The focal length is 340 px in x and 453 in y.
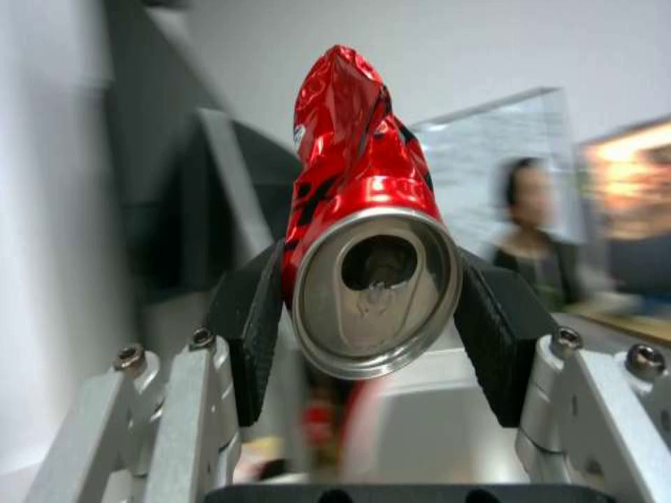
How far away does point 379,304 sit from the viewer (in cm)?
11.5

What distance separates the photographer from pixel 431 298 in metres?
0.11

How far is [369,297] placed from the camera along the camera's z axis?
114 mm

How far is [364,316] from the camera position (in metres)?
0.12

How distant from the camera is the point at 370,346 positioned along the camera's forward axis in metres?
0.12

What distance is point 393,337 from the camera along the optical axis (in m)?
0.12

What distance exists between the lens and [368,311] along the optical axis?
11.5cm
